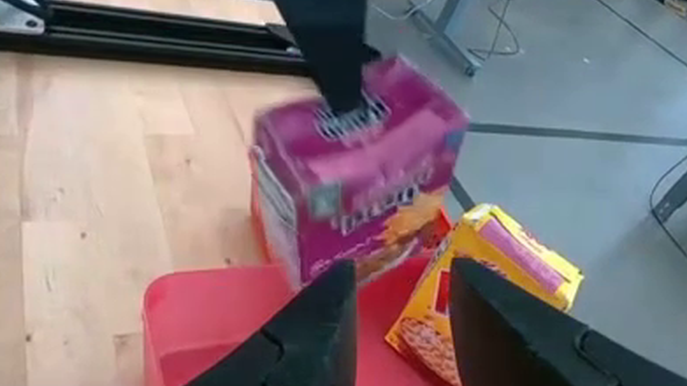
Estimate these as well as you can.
Suppose the red basket seen at (x=208, y=306) gets flicked horizontally so it crosses the whole picture before leaving. Does it go left or right?
Right
To blur out the part of the red basket seen at (x=208, y=306) for privacy, which half of the image should I blur, right or left?
Left
